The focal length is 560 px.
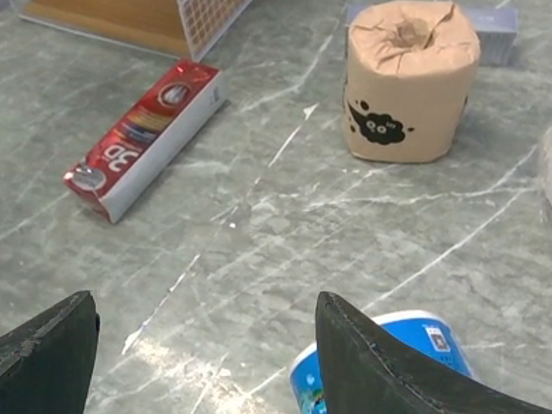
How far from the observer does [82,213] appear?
1.783 ft

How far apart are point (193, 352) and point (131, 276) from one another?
0.321ft

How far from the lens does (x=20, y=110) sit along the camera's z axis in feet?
2.118

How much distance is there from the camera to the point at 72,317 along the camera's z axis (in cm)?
12.0

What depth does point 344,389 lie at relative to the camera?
0.111 meters

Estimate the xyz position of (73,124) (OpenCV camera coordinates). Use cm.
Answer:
(-23.2, -9.5, 62.1)

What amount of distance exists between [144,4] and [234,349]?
19.37 inches

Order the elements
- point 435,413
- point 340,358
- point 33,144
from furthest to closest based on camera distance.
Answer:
point 33,144 > point 340,358 > point 435,413

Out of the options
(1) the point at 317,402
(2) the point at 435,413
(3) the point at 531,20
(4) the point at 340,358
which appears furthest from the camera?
(3) the point at 531,20

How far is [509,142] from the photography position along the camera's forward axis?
55.1 cm

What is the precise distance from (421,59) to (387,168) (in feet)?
0.376

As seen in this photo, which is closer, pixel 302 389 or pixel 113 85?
pixel 302 389

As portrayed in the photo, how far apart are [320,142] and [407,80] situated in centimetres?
13.1

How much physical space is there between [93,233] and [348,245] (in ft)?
0.800

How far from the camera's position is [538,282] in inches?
18.21

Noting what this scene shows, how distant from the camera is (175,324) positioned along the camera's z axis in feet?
1.520

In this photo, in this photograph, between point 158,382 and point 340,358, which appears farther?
point 158,382

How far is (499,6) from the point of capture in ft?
2.210

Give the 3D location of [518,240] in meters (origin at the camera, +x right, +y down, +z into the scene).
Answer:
(0.204, 0.029, 0.487)

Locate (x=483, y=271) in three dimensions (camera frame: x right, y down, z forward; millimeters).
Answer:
(170, 54, 471)

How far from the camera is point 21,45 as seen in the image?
723mm

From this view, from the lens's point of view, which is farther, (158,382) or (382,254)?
(382,254)

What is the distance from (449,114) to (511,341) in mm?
196
